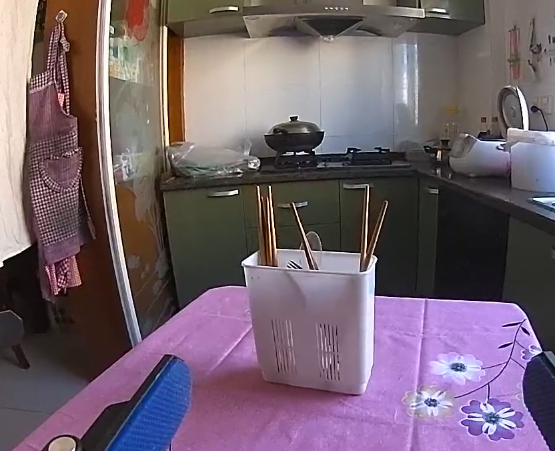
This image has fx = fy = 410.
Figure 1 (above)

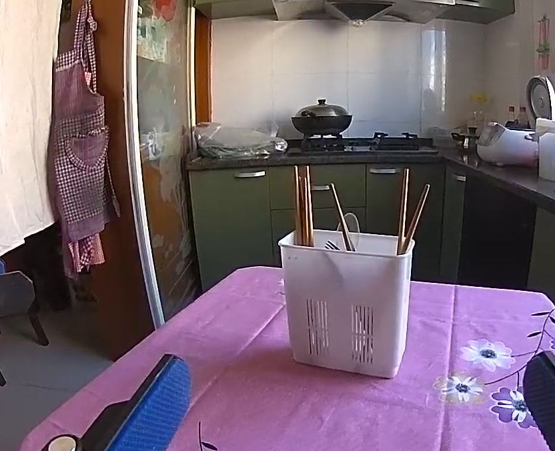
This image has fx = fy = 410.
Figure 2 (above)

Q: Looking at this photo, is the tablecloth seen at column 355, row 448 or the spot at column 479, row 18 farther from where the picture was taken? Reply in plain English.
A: I think the spot at column 479, row 18.
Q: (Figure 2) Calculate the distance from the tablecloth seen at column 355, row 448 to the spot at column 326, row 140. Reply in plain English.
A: That's roughly 2.0 m.
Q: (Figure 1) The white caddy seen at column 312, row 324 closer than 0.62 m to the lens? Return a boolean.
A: True
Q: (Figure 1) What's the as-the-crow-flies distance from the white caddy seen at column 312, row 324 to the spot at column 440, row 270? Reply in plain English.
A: Looks like 1.5 m.
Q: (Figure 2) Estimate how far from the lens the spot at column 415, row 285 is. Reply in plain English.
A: It's about 0.7 m away.
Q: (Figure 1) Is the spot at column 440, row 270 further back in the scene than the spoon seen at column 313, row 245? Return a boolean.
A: True
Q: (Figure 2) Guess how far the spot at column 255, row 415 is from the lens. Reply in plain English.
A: The camera is 0.4 m from the spot at column 255, row 415.
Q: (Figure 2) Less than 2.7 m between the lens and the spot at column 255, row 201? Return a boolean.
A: True
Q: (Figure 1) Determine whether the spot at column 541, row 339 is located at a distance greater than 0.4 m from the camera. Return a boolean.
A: True
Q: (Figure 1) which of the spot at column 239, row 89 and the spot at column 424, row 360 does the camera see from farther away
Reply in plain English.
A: The spot at column 239, row 89 is the more distant one.
